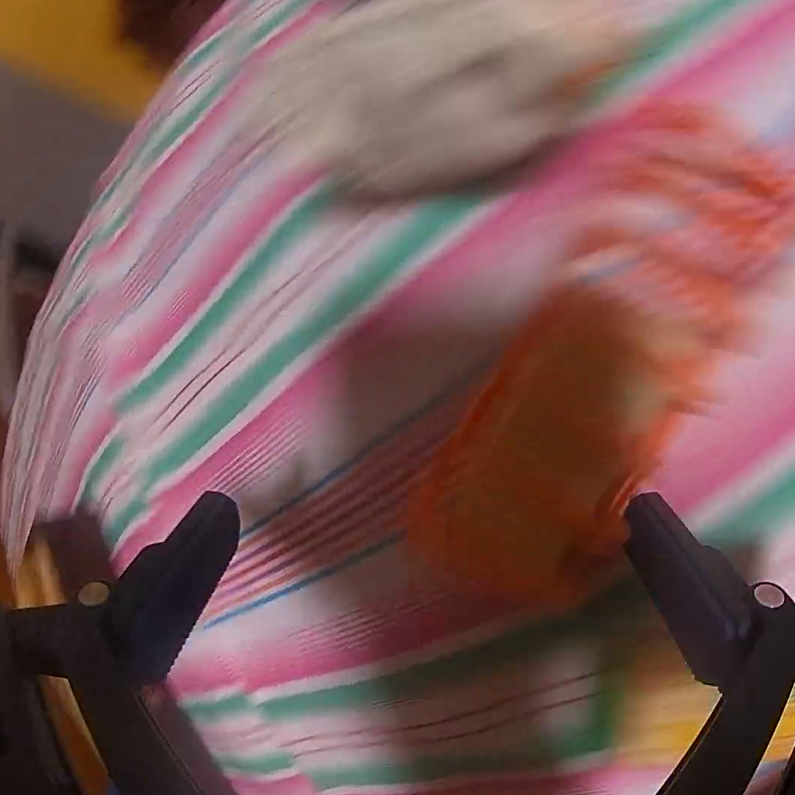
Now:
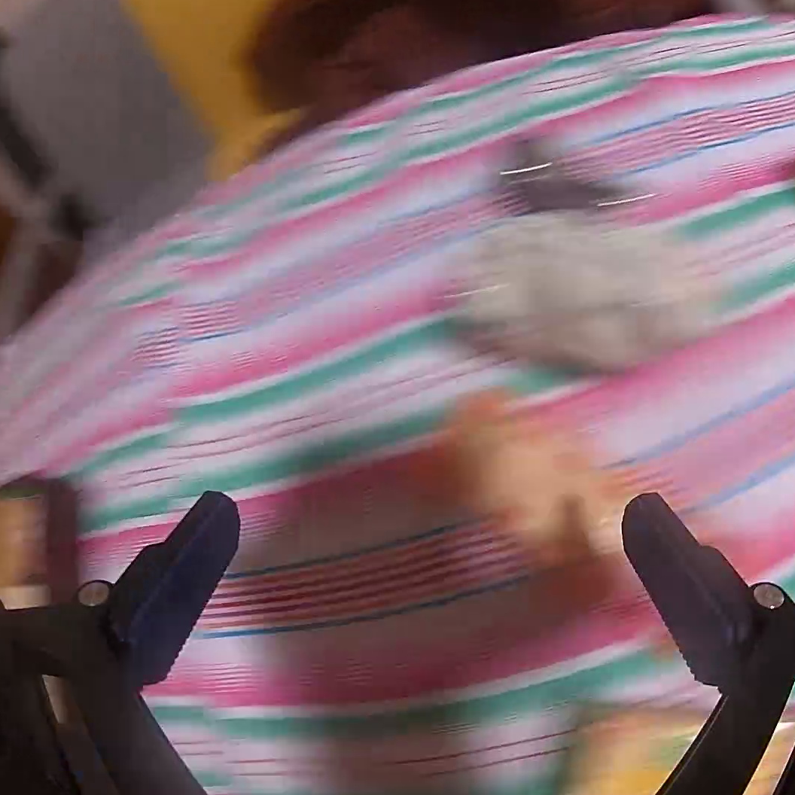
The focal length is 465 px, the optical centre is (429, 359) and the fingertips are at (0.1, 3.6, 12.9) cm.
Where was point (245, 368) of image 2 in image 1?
[161, 331]
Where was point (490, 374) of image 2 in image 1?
[382, 230]
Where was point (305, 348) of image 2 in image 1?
[201, 286]
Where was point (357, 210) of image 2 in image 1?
[212, 126]
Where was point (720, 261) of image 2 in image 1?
out of view
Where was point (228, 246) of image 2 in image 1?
[122, 218]
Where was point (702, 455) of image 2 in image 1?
[676, 255]
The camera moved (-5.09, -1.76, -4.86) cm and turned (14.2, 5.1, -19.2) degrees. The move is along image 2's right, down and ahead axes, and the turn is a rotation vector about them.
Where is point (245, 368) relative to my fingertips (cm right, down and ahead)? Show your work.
Match in image 1: (161, 331)
Lens distortion: too large to triangulate
Estimated depth ≈ 25.8 cm
Right of the camera ≈ -10.8 cm
Down from the camera ≈ 0.5 cm
From the fingertips = (right, down, depth) - fingertips = (-10.8, 0.5, 25.8) - (0.1, 3.6, 12.9) = (-10.9, -3.1, 12.9) cm
Between the fingers? no
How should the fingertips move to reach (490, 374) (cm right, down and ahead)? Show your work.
Match in image 1: (382, 230)
Lens distortion: small
With the camera's turn undone = (382, 230) rotated by (-14.2, -5.1, 19.2) degrees = (368, 331)
Disparity in x = 368 - 490 = -122 px
Pixels from centre = 368 - 429 = -61 px
Depth = (focal length × move right - pixels from centre × move ahead) / disparity = (465 × (-5.09) - (-61) × (-4.86)) / (-122) = (-2366.85 - 296.46) / (-122) = -2663.31 / (-122) = 21.8 cm
Right of the camera = (x - centre x) × depth / focal length = (490 - 429) × 21.8 / 465 = 2.9 cm
Down from the camera = (y - centre y) × depth / focal length = (374 - 359) × 21.8 / 465 = 0.7 cm
From the fingertips = (right, down, depth) - fingertips = (2.9, 0.7, 21.8) - (0.1, 3.6, 12.9) = (2.8, -2.9, 8.9) cm
Between the fingers? no
